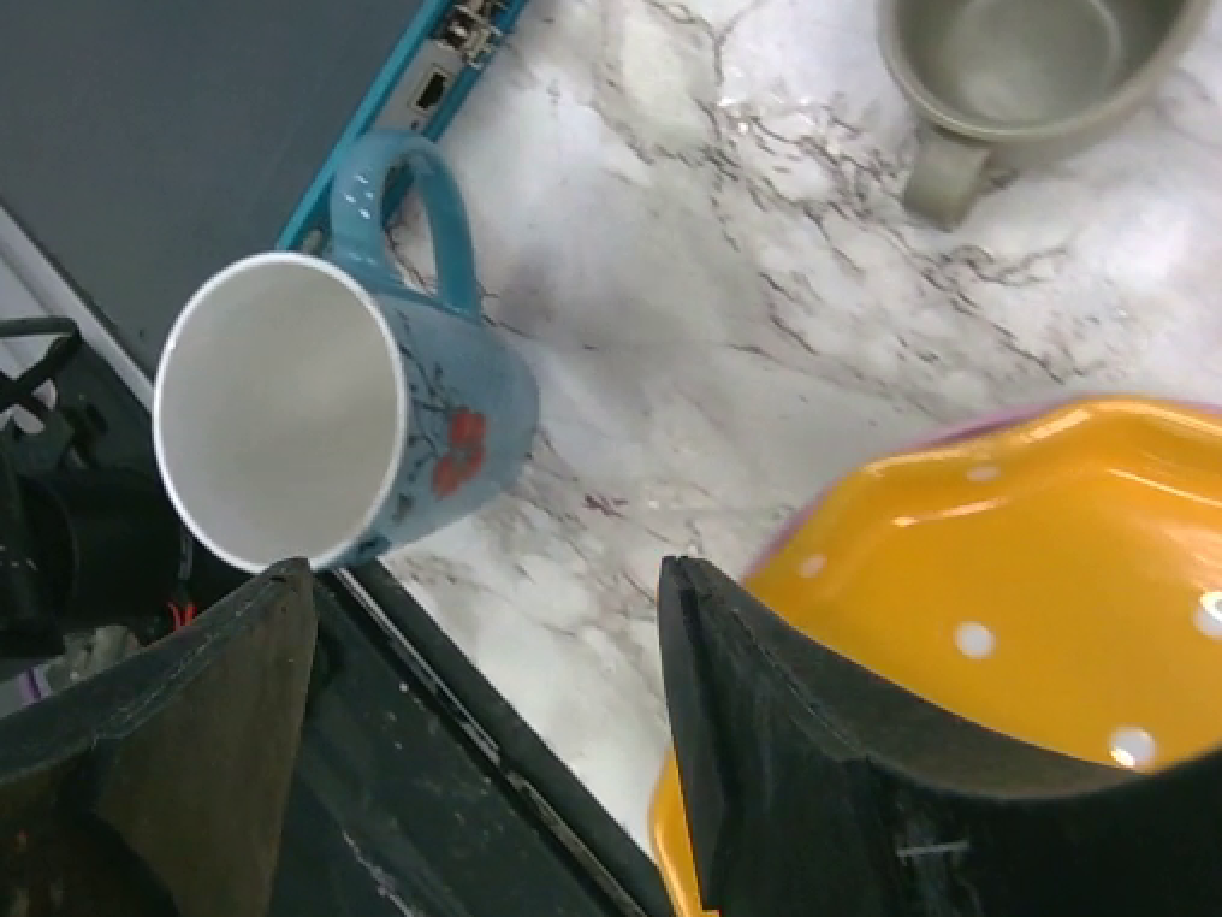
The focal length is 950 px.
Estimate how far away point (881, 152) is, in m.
0.269
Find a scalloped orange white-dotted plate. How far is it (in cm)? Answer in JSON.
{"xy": [1066, 574], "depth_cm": 20.4}
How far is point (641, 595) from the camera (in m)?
0.305
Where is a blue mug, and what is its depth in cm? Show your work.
Position in the image: (340, 415)
Opposite edges: (154, 432), (481, 302)
Apparent size = sqrt((481 - 154)^2 + (432 - 302)^2) = 352 px
Real size: about 10.5 cm
Distance from the camera = focal length * real size / apparent size = 950 * 10.5 / 352 = 28.3 cm
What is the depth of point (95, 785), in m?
0.072
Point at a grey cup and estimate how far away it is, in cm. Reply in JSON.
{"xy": [1040, 1], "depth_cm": 24.3}
